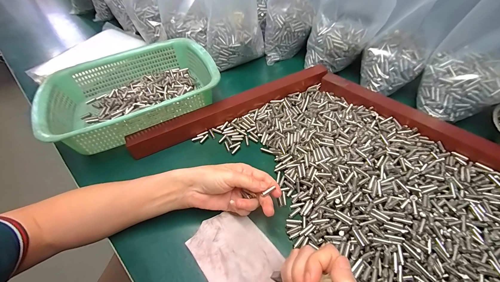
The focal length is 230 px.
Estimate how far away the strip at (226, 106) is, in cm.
43.5
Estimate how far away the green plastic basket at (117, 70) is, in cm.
44.8
